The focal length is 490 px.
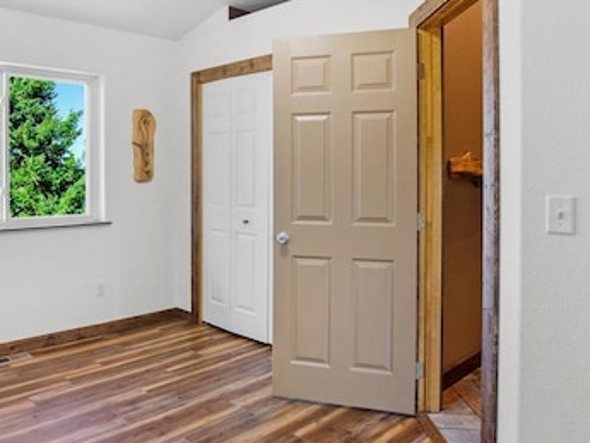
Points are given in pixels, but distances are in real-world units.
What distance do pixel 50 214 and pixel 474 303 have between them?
3.11m

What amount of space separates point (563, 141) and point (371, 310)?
1.39m

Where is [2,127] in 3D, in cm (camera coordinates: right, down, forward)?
(-212, -68, 321)

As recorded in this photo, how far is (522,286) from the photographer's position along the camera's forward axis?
71.0 inches

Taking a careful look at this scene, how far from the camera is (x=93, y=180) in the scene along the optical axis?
383 centimetres

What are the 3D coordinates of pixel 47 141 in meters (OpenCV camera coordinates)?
(-1.93, -0.62, 3.51)

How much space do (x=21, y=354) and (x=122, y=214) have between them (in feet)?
4.30

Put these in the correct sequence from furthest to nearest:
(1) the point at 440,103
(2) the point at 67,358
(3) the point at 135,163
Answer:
(3) the point at 135,163, (2) the point at 67,358, (1) the point at 440,103

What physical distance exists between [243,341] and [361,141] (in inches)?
76.4

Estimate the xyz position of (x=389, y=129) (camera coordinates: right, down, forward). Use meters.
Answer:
(0.47, -0.50, 2.70)

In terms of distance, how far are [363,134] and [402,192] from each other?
37 cm

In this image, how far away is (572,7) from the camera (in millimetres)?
1680

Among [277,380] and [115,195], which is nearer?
[277,380]

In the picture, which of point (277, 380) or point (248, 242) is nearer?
point (277, 380)

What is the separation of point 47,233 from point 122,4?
1.84m

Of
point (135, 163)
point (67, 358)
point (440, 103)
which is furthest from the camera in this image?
point (135, 163)

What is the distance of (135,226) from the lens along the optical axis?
4082 mm

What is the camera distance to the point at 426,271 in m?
2.78

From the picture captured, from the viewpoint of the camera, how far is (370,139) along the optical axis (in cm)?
272

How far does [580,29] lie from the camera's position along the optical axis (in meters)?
1.68

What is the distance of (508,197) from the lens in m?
1.85

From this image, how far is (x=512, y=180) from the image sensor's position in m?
1.82
